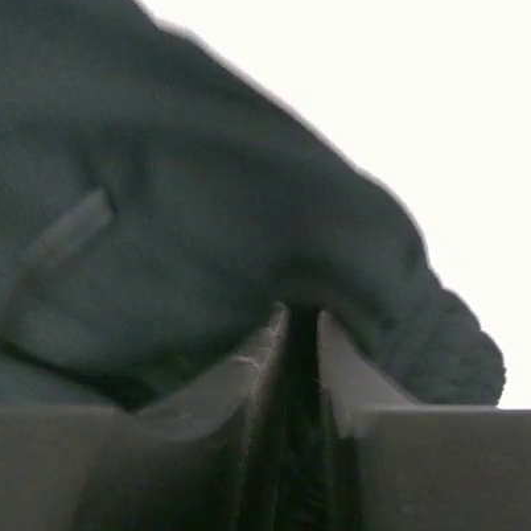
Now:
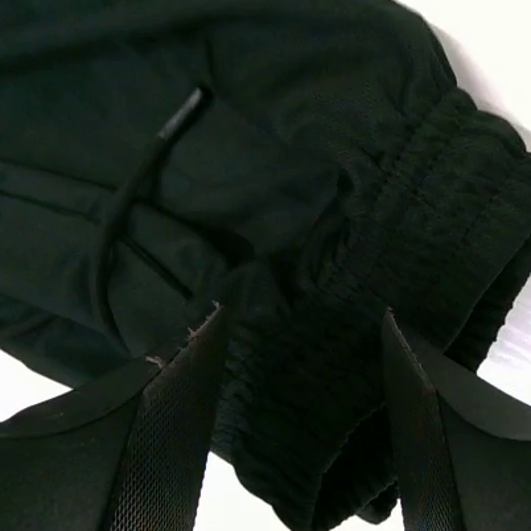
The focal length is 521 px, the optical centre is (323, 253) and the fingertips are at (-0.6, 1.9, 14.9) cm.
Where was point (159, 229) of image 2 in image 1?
[31, 387]
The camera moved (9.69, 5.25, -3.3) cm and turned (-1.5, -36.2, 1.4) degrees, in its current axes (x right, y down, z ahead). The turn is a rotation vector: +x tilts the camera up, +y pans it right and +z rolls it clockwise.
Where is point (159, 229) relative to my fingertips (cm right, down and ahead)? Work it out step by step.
Same point in image 1: (31, 387)
Lens distortion: small
Corrected for the turn = (31, 387) rotated by (1.5, 36.2, -1.4) degrees = (390, 359)
Disparity in x = 390 − 159 = 231 px
Pixels from centre = 390 − 323 = 67 px
Depth = (focal length × move right − pixels from centre × move ahead) / disparity = (521 × 9.69 − 67 × (-3.3)) / 231 = (5048.49 − (-221.1)) / 231 = 5269.59 / 231 = 22.8 cm
Right of the camera = (x − centre x) × depth / focal length = (159 − 323) × 22.8 / 521 = -7.2 cm
Down from the camera = (y − centre y) × depth / focal length = (229 − 253) × 22.8 / 521 = -1.1 cm
Offset = (right, down, depth) − fingertips = (-7.2, -1.1, 22.8) − (-0.6, 1.9, 14.9) = (-6.6, -3.0, 7.9) cm
Between the fingers? no
